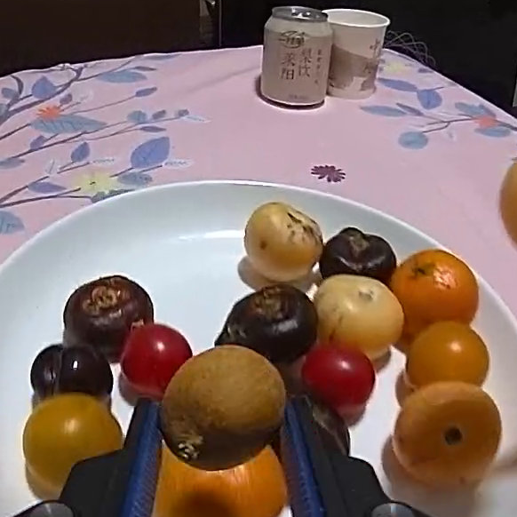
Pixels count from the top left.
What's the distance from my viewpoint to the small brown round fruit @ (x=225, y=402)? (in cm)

11.0 cm

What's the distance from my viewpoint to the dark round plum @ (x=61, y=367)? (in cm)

20.5 cm

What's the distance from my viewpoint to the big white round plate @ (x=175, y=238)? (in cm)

30.6 cm

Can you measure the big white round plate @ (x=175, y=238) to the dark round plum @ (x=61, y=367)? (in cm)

12.1 cm

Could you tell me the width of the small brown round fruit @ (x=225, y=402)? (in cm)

2.5 cm

